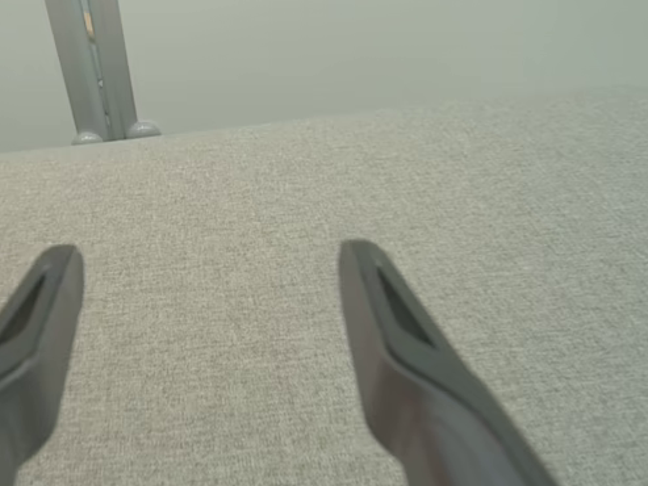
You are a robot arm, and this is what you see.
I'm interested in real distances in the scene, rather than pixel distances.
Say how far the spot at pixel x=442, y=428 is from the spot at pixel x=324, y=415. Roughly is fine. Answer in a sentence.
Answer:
The distance from the spot at pixel x=442, y=428 to the spot at pixel x=324, y=415 is 160mm.
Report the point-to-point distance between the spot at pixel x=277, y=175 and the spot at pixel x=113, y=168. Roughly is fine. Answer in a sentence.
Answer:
The vector from the spot at pixel x=277, y=175 to the spot at pixel x=113, y=168 has a length of 104mm.
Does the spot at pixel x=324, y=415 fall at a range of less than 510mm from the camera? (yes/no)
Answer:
yes
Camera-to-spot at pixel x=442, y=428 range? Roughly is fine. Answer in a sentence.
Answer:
Along the camera's viewing axis, the spot at pixel x=442, y=428 is 78mm out.
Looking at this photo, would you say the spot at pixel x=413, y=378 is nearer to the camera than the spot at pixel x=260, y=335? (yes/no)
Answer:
yes
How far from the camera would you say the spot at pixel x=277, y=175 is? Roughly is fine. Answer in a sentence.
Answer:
The estimated depth of the spot at pixel x=277, y=175 from the camera is 371mm.
